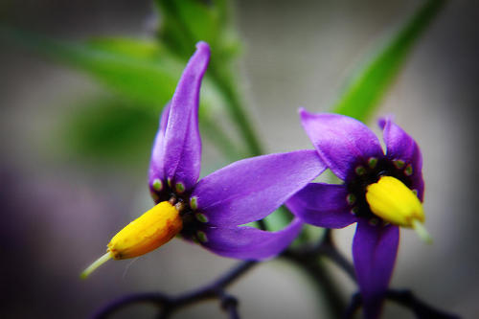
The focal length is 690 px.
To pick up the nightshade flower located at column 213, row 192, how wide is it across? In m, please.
I'd estimate 0.013 m.

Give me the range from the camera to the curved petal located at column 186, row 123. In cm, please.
Approximately 4.3 cm.

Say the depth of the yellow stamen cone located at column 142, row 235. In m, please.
The yellow stamen cone located at column 142, row 235 sits about 0.044 m away.

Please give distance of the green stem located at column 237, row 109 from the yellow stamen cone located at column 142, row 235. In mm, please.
Somewhere around 23 mm.

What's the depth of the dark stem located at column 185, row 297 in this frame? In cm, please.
Roughly 5.1 cm.

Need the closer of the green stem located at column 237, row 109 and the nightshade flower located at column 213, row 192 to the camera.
Closer: the nightshade flower

